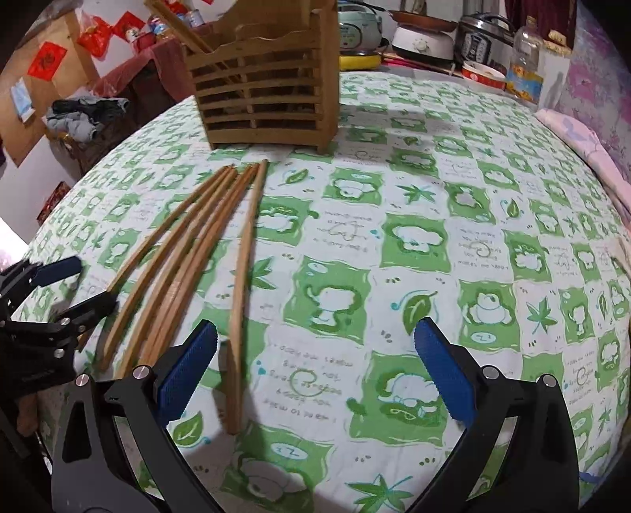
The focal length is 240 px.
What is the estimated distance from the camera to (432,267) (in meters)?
0.131

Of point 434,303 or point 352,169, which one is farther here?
point 352,169

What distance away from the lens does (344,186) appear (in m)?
0.181

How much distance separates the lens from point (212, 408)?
0.304 ft

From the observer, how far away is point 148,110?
5.152 ft

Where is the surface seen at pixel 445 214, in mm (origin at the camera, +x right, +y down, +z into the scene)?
(93, -27, 156)

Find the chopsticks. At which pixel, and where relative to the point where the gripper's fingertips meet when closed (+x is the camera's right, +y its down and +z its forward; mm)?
(189, 268), offset (-83, -26, 13)

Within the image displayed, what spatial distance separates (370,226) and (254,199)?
0.287 feet

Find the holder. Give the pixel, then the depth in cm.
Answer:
[260, 87], 17.6 cm

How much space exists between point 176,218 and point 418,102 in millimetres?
365

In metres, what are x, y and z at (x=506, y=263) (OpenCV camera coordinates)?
(0.128, 0.007, 0.126)

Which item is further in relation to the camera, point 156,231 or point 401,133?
point 401,133

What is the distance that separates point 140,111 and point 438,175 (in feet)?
8.076

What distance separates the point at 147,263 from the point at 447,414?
0.210 meters

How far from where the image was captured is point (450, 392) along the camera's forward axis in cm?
6.8

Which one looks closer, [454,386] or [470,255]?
[454,386]

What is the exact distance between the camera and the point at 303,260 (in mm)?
143

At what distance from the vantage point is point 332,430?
0.085 metres

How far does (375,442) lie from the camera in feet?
0.261
